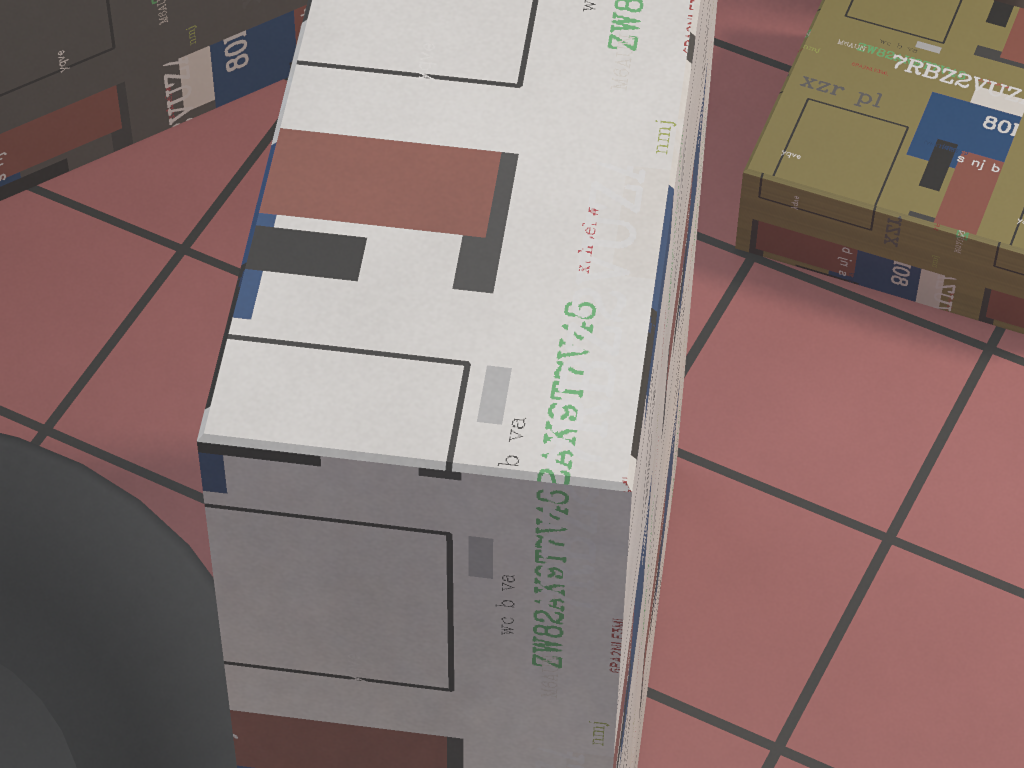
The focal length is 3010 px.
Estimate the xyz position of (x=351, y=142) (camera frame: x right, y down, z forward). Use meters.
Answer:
(-0.022, -0.033, 0.410)

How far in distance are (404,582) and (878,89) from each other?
0.998ft

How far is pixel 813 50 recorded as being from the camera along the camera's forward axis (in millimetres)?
680

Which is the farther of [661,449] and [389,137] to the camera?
[661,449]

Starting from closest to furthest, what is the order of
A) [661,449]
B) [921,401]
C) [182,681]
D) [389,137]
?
[389,137] → [661,449] → [182,681] → [921,401]

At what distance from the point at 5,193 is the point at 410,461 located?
1.073 feet

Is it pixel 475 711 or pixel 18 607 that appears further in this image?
pixel 18 607

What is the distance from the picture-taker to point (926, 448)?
2.116 feet

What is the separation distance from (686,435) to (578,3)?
231 millimetres

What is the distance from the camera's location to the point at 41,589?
607 millimetres

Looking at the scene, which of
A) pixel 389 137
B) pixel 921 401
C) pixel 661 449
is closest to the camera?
pixel 389 137

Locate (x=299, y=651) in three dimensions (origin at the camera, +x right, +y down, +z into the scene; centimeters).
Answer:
(-2.9, 3.7, 41.6)

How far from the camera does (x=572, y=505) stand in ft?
1.25

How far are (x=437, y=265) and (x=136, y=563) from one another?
0.22 meters

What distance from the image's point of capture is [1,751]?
592 mm

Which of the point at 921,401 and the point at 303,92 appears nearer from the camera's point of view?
the point at 303,92

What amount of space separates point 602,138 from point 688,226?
0.328ft

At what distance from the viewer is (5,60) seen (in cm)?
65.4

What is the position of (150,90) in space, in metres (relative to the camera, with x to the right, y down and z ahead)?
(-0.083, -0.067, 0.686)

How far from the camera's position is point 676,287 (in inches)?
18.77

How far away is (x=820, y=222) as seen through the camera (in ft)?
2.17

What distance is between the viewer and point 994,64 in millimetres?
677

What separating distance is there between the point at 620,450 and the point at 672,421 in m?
0.18
